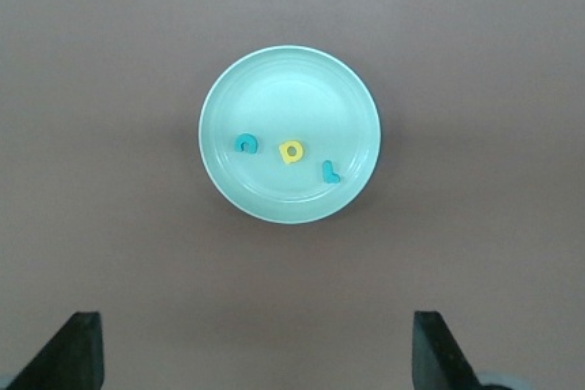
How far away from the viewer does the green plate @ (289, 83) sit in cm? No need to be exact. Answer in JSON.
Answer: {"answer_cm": 58}
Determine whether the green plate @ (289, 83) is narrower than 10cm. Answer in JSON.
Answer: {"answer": false}
